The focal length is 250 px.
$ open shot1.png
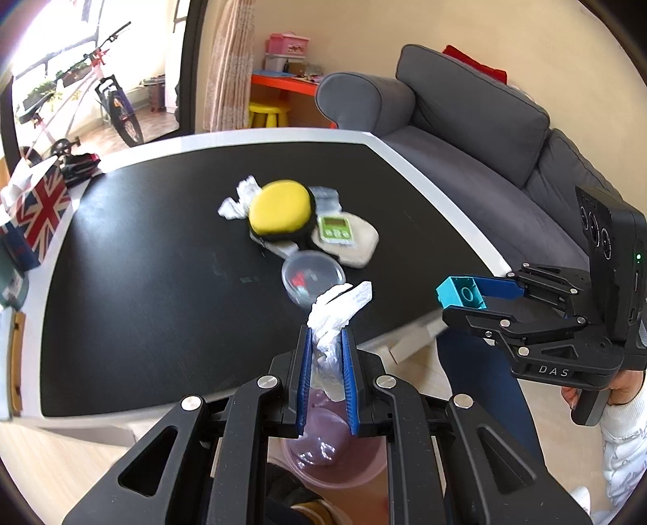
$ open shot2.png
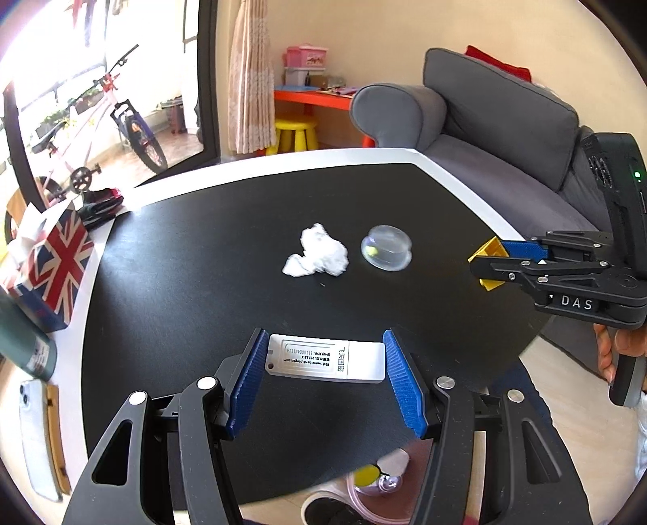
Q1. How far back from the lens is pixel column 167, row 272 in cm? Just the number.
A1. 25.4

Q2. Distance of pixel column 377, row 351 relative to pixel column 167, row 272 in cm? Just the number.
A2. 25.9

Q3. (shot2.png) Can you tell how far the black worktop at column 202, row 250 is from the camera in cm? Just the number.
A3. 28.2

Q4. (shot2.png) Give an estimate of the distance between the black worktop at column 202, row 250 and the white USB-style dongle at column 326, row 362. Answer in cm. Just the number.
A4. 24.1

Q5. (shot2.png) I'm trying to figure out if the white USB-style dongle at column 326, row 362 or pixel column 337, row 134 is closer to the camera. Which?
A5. white USB-style dongle at column 326, row 362

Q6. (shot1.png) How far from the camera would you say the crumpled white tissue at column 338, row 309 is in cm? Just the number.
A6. 12.1

